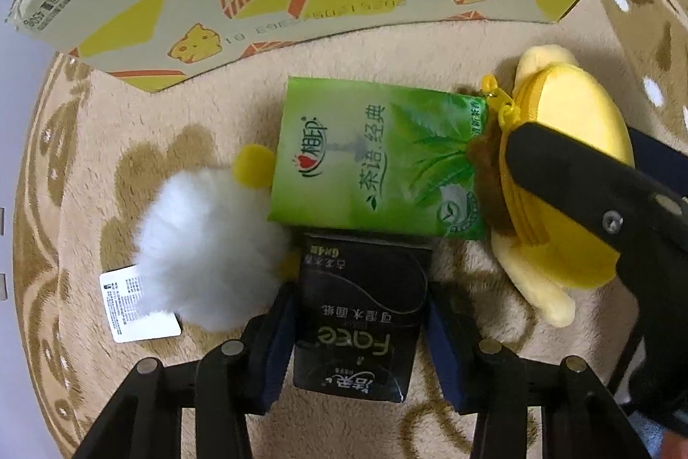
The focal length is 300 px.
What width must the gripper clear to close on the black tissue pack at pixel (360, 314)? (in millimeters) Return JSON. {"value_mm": 45}
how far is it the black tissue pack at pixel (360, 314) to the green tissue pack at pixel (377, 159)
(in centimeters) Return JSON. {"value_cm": 5.3}
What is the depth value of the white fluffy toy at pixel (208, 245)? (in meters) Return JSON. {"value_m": 0.086}
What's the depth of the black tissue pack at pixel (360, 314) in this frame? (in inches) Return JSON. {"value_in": 4.0}
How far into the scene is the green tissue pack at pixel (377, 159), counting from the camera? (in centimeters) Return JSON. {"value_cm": 9.5}
